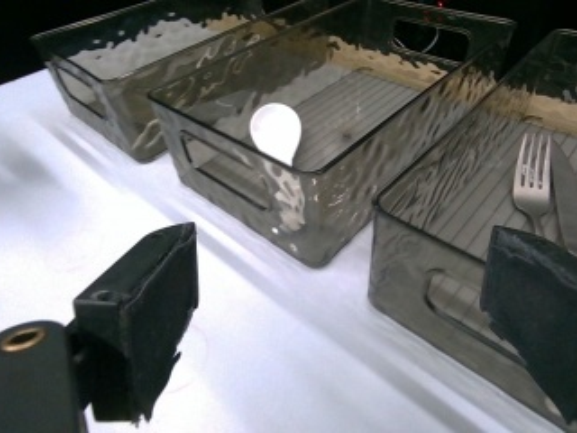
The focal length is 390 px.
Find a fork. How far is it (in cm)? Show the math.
Pixel: (532, 163)
Endpoints: (515, 184), (549, 185)
Apparent span = sqrt((549 - 515)^2 + (185 - 184)^2) = 34 px
Actual span: about 2.4 cm
Depth = focal length * actual span / apparent span = 390 * 2.4 / 34 = 27.5 cm
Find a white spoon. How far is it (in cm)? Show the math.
Pixel: (276, 121)
Endpoints: (250, 121), (298, 139)
Apparent span = sqrt((298 - 250)^2 + (139 - 121)^2) = 51 px
Actual span: about 4.5 cm
Depth = focal length * actual span / apparent span = 390 * 4.5 / 51 = 34.4 cm
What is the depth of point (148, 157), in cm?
34.1
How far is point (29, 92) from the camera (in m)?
0.460
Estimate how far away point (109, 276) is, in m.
0.068
